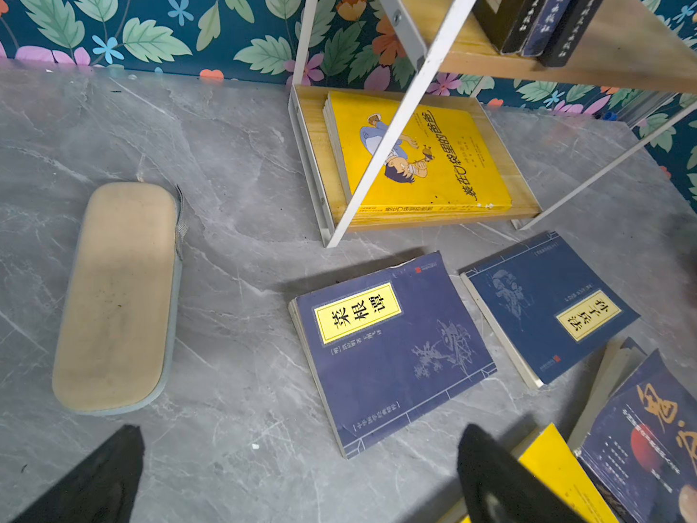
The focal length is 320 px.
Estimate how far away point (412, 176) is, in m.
0.363
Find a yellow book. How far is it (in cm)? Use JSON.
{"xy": [441, 175], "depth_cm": 37.4}
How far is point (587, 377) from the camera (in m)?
0.361
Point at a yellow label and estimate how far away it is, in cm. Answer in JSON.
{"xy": [364, 309], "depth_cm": 31.0}
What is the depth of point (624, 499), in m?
0.287
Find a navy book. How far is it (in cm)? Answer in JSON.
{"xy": [396, 351], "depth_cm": 30.5}
